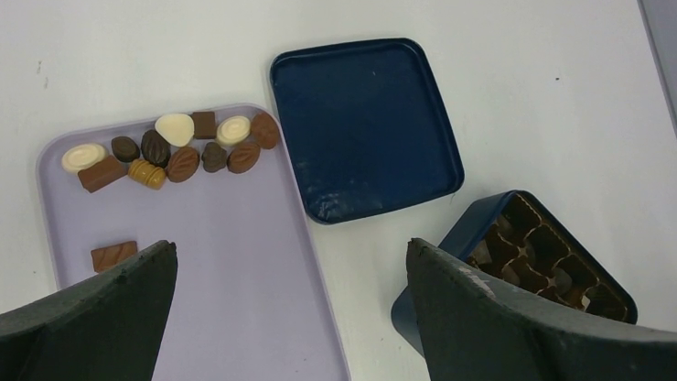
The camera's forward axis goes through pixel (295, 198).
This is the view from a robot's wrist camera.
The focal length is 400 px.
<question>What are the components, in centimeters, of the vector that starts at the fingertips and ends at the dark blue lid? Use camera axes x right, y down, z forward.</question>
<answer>7.7, -9.8, 27.7</answer>
